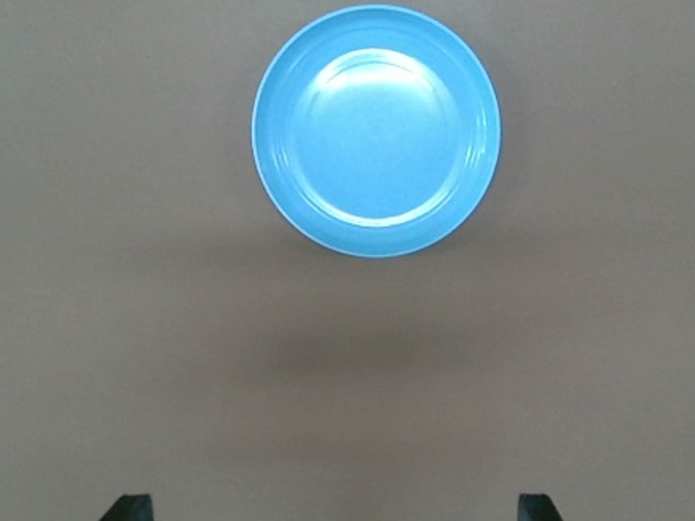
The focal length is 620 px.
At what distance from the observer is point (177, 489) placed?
0.600 m

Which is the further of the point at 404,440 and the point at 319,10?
the point at 404,440

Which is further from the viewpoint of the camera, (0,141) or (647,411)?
(647,411)

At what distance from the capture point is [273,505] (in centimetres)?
60.2

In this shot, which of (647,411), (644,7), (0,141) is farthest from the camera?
(647,411)

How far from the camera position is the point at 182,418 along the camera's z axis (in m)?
0.581

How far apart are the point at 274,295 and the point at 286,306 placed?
0.014 m

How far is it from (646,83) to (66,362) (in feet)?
1.839

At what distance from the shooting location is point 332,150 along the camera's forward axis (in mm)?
514

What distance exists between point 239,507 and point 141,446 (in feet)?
0.368

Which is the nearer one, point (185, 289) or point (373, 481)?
point (185, 289)

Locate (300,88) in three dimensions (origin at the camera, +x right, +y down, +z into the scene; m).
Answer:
(-0.037, -0.138, 0.501)

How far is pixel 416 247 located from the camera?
0.512 metres

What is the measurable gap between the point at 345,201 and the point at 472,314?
15.2 cm

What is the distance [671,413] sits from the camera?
0.566m

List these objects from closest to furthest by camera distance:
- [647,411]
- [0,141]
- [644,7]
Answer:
[644,7] < [0,141] < [647,411]

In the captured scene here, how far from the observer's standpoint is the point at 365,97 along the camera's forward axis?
50.4 centimetres

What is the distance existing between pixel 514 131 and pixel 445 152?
6.0 centimetres

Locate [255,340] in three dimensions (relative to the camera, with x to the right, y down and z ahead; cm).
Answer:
(-8.2, 7.2, 56.0)

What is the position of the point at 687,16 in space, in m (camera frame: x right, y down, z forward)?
(0.273, -0.195, 0.483)

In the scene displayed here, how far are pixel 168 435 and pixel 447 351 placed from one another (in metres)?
0.274

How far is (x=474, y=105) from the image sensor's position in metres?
0.495

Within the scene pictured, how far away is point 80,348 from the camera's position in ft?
1.862
